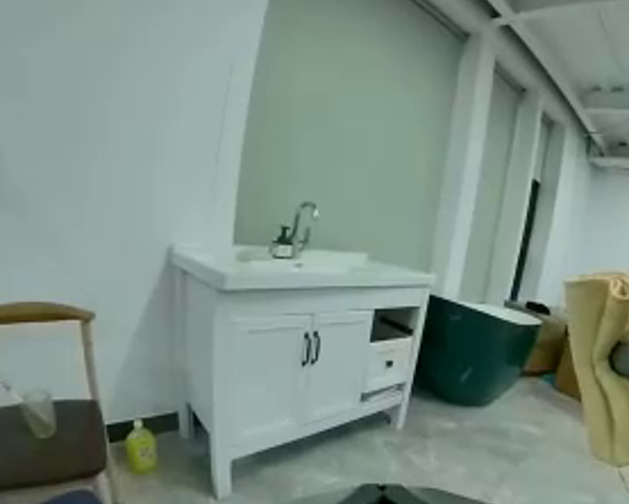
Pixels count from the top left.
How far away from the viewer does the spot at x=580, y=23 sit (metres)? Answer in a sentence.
I'd say 2.12 m.
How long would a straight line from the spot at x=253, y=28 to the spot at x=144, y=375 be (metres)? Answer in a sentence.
It comes to 1.52 m.
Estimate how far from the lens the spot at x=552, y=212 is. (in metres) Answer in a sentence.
The camera is 3.44 m from the spot at x=552, y=212.
